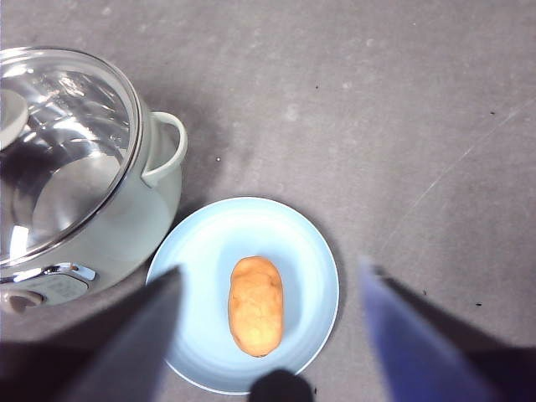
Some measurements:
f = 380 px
Coming at the steamer at (x=126, y=227) from the same side as the potato at (x=257, y=304): is that the left or right in the camera image? Answer: right
If a person looks straight into the lens, is the potato at (x=257, y=304) on their left side relative to the steamer at (x=126, y=227)? Answer: yes
